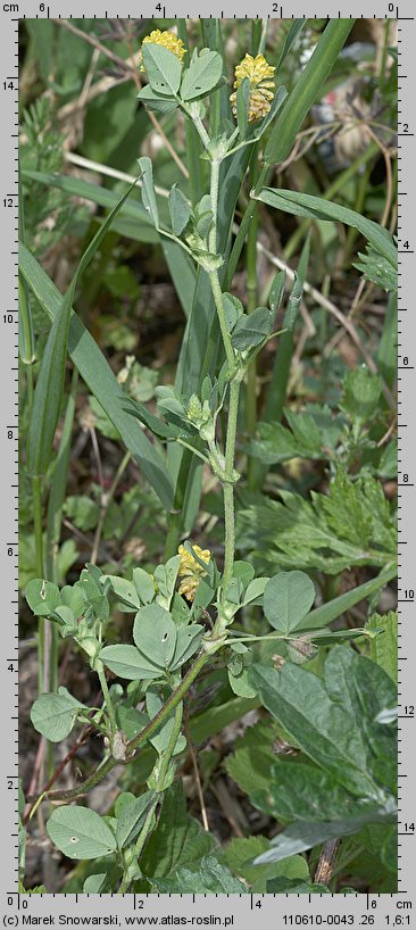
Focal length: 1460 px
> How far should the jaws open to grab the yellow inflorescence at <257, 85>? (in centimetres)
About 0.7 centimetres
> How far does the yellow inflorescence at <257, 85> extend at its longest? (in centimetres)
About 1.2 centimetres
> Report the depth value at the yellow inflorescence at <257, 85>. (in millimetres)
About 260 millimetres
